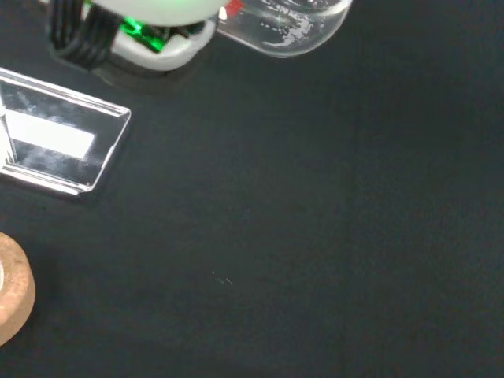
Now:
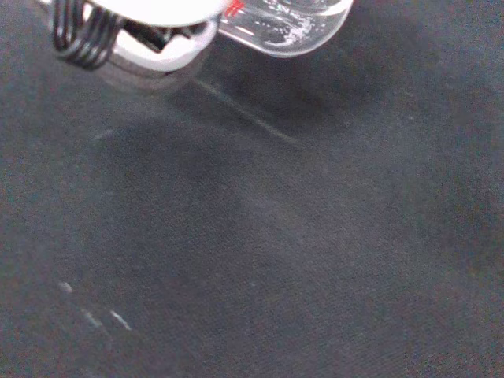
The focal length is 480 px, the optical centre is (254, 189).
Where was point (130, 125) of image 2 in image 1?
[226, 220]
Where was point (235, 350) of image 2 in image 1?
[266, 290]
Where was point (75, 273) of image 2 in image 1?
[216, 267]
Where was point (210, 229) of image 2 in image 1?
[255, 254]
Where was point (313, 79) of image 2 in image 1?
[286, 202]
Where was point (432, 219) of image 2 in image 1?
[328, 251]
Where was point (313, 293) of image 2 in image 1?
[289, 274]
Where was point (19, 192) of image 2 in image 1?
[195, 243]
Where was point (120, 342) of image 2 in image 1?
[232, 287]
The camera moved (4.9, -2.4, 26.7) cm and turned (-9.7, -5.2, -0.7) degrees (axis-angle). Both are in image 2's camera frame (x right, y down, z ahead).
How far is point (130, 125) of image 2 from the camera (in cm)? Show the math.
In image 1: (226, 220)
Lens distortion: small
Without the rotation = (226, 220) rotated by (9.7, 5.2, 0.7) degrees = (270, 138)
Parallax in x = 270 − 130 = 140 px
Pixels from centre = 270 − 254 = 16 px
Depth = (focal length × move right − pixels from centre × move ahead) / parallax = (480 × 4.9 − 16 × 26.7) / 140 = (2352 − 427.2) / 140 = 1924.8 / 140 = 13.7 cm
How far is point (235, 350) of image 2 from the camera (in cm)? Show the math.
In image 1: (266, 290)
Lens distortion: small
Without the rotation = (266, 290) rotated by (9.7, 5.2, 0.7) degrees = (308, 208)
Parallax in y = 208 − 350 = -142 px
Pixels from centre = 208 − 189 = 19 px
Depth = (focal length × move down − pixels from centre × move ahead) / parallax = (480 × (-2.4) − 19 × 26.7) / (-142) = (-1152 − 507.3) / (-142) = -1659.3 / (-142) = 11.7 cm
